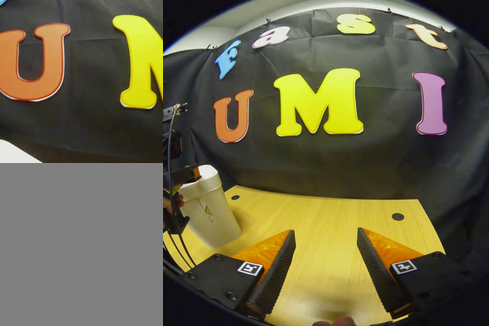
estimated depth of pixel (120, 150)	16.1 inches
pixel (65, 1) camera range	19.1 inches
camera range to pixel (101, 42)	17.6 inches
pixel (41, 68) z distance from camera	18.3 inches
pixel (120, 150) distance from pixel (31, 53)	17.0 inches
